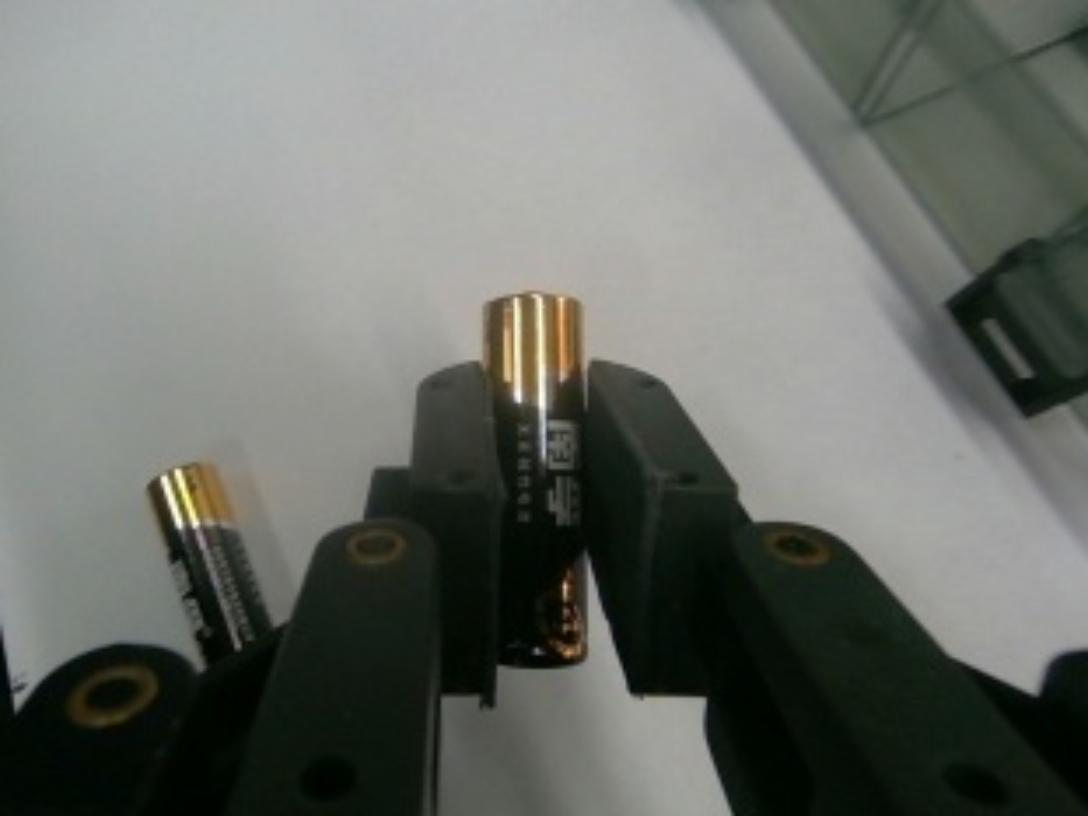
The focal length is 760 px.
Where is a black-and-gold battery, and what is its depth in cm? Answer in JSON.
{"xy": [533, 320], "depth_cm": 10.5}
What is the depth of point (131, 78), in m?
0.19
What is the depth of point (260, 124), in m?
0.19
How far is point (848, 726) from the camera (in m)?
0.05
